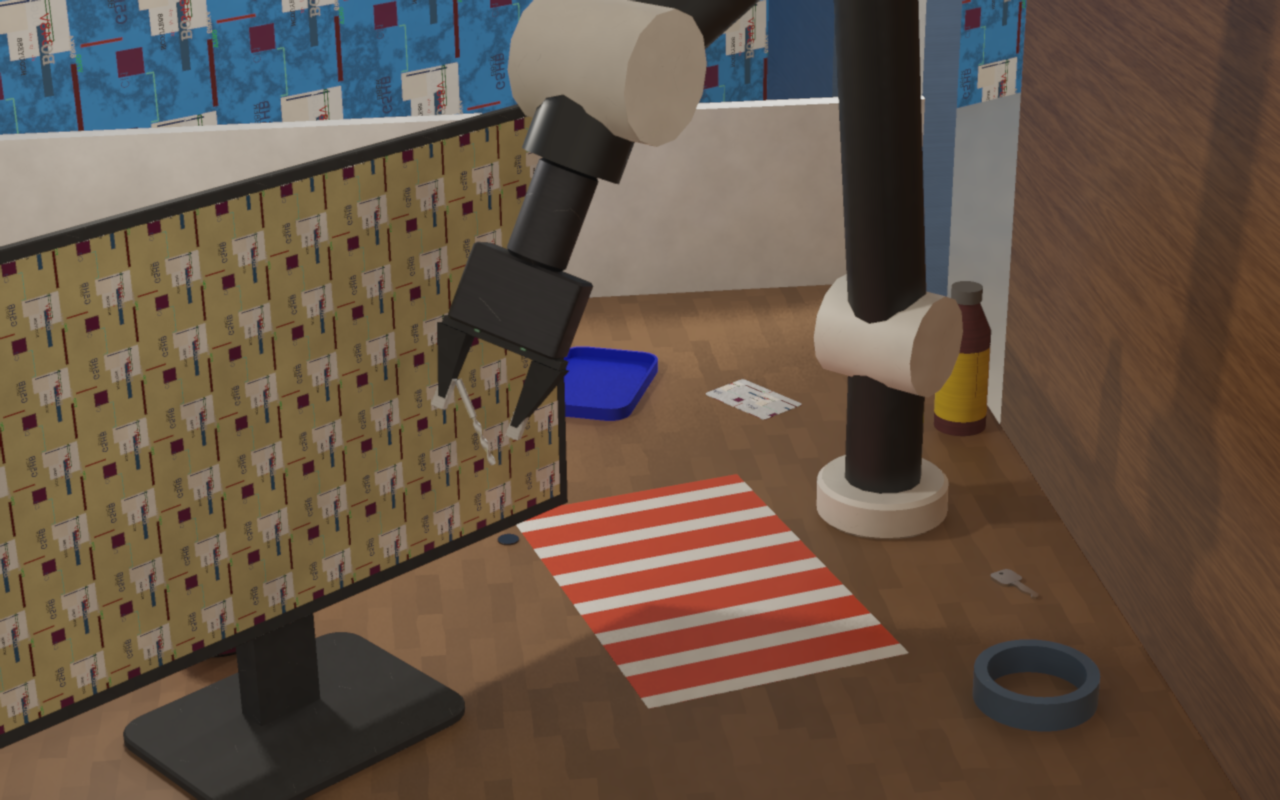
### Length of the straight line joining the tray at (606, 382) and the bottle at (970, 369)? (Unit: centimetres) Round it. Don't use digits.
Thirty-eight centimetres.

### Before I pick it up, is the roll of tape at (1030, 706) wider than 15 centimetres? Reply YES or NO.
NO.

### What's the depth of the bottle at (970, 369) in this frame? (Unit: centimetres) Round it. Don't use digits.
Two hundred twelve centimetres.

